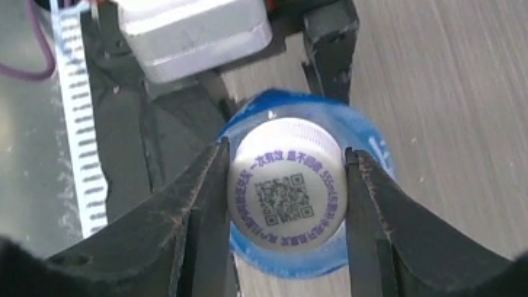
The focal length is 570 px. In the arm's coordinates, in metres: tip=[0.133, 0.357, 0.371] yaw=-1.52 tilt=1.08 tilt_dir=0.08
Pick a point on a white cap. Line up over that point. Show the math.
White cap: pixel (288, 188)
Spot straight below the gripper: (291, 155)
Gap right in the picture ≈ 0.001 m
Gap up in the picture ≈ -0.009 m
Picture right, in the arm's axes = (cos(yaw), sin(yaw)) = (cos(-1.52), sin(-1.52)) = (0.051, -0.999)
Picture up, in the arm's axes = (-sin(yaw), cos(yaw)) = (0.999, 0.051)
Move = gap right × picture right + gap up × picture up = 0.001 × (0.051, -0.999) + (-0.009) × (0.999, 0.051) = (-0.009, -0.001) m
Target = tip + move = (0.133, 0.357) + (-0.009, -0.001) = (0.124, 0.356) m
Distance to move = √((-0.009)² + (-0.001)²) = 0.009 m
Already lined up (within 0.02 m)? 0.009 < 0.02, so yes
